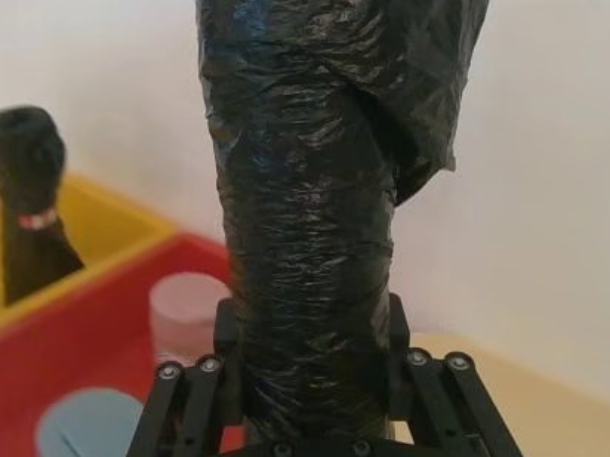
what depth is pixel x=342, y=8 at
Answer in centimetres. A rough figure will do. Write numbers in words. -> eleven centimetres
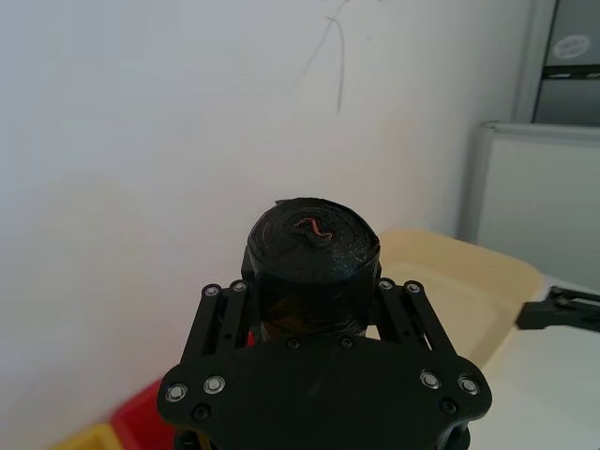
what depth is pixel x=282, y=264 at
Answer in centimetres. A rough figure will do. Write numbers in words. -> fourteen centimetres
